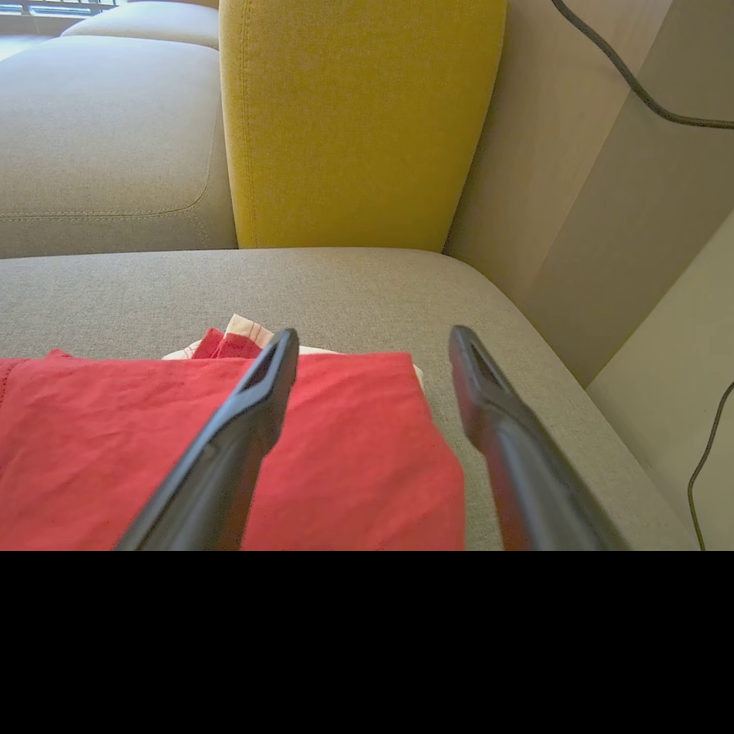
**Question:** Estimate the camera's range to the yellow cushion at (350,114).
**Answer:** around 41.3 cm

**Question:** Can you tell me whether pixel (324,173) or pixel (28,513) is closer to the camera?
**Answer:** pixel (28,513)

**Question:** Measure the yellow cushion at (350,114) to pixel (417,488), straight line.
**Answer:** around 36.3 cm

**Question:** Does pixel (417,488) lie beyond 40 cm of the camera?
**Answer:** nope

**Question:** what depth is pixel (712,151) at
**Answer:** around 33.6 cm

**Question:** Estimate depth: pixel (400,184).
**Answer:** around 46.3 cm

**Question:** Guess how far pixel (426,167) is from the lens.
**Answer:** around 45.7 cm

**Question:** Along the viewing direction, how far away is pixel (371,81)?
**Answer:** around 40.0 cm

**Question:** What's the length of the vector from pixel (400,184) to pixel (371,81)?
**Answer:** around 11.5 cm

